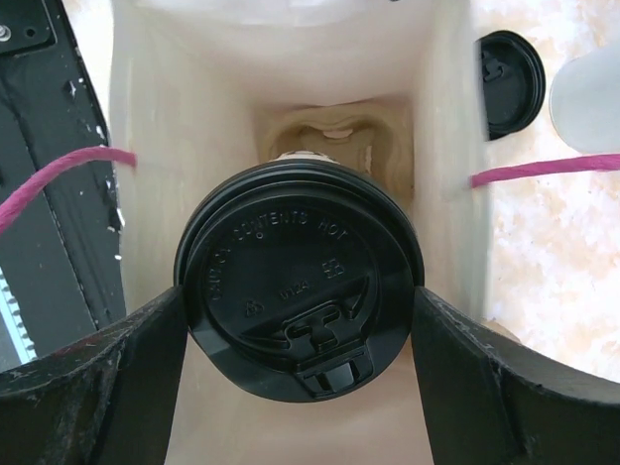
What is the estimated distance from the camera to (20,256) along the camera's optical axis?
36.4cm

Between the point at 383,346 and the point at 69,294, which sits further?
the point at 69,294

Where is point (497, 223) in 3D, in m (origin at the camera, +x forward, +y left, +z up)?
(0.453, -0.199, 0.009)

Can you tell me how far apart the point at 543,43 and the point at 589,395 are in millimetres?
502

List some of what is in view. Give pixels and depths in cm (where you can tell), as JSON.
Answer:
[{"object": "standing paper bag", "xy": [140, 144]}, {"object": "brown pulp cup carrier", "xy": [329, 139]}, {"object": "takeout coffee", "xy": [297, 278], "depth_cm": 14.2}]

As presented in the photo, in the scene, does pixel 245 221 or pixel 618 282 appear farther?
pixel 618 282

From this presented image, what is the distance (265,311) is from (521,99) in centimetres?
37.5

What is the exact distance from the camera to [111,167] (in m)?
0.381

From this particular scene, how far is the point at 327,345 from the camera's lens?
14.8cm

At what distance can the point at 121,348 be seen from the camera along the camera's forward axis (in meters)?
0.090

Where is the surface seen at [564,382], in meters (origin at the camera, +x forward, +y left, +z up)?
(0.070, -0.042, -0.025)

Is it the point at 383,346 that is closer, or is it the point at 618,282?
the point at 383,346

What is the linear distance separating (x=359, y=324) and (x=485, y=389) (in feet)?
0.213

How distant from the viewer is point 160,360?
110mm

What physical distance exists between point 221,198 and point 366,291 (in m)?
0.056

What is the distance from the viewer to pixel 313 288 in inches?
5.64

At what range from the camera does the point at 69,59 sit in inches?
14.70

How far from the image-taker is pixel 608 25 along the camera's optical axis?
0.471 m
